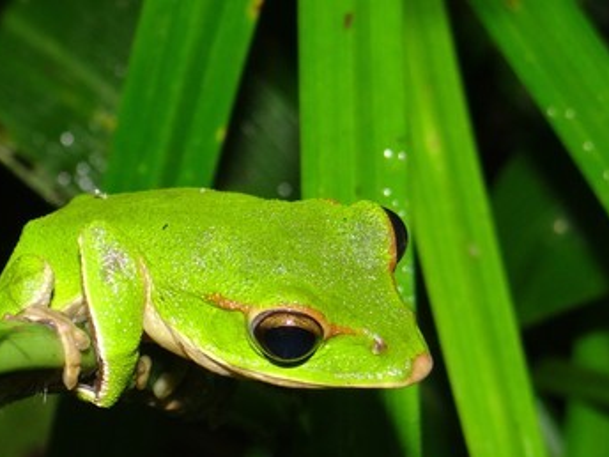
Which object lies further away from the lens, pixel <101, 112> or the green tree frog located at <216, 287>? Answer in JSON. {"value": "pixel <101, 112>"}
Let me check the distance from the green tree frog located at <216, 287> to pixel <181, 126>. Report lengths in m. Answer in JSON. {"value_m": 0.021}
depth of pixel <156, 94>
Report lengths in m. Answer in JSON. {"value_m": 0.191}
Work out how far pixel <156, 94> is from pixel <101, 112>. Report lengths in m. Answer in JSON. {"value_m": 0.066}
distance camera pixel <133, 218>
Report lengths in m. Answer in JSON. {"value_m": 0.181}
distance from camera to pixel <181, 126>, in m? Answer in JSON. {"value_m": 0.190}
